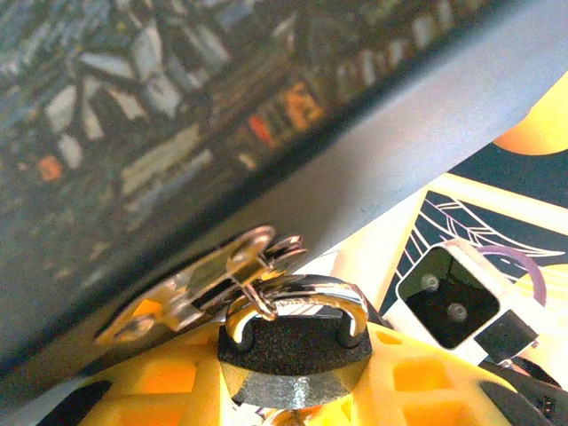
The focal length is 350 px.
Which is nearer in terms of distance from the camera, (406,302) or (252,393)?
(252,393)

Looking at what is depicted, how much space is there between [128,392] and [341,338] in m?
0.041

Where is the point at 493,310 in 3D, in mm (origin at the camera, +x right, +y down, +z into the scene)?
(98, 44, 162)

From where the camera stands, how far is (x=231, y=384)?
72mm

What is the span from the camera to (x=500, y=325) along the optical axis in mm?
163

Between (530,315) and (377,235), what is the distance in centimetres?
57.5

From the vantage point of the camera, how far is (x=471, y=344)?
173mm

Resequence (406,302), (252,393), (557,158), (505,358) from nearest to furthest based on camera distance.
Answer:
(252,393), (505,358), (406,302), (557,158)

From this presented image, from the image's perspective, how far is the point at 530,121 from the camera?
2.024ft

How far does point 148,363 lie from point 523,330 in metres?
0.166

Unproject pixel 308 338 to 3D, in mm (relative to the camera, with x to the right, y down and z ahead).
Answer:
(5, 25, 72)

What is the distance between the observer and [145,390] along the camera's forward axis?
0.061 metres

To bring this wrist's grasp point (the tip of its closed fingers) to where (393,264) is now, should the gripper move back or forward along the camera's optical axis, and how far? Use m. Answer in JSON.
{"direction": "forward", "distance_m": 0.629}

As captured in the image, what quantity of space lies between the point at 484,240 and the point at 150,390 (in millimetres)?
713

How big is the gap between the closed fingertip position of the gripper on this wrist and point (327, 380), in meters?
0.031

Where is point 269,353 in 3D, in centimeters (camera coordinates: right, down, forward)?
(-0.3, 2.7, 6.9)

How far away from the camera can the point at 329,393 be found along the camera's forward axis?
0.198ft

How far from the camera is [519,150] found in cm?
62.5

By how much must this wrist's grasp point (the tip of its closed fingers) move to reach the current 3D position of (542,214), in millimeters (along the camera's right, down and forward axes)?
(456, -35, 517)

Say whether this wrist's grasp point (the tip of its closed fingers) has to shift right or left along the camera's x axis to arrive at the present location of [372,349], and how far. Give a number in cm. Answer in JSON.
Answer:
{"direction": "right", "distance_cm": 1.8}

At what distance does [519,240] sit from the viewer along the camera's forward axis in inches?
24.66

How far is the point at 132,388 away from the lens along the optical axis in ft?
0.202

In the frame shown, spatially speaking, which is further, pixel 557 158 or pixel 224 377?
pixel 557 158

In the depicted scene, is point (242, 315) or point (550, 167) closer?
point (242, 315)

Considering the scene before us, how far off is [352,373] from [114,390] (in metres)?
0.045

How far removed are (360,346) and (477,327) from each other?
0.125m

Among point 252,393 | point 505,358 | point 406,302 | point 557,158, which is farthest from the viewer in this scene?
point 557,158
